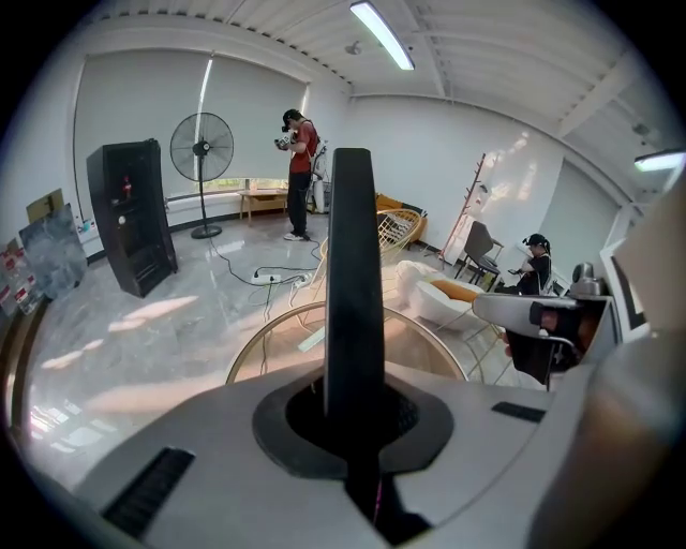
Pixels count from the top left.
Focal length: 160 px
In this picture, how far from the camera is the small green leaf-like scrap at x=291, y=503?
Small green leaf-like scrap not found.

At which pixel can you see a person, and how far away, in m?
x=302, y=173, 1.48 meters

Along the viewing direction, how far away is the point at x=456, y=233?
2.19 meters.

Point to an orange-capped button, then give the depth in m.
Not found.

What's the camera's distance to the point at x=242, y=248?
1.55 meters.

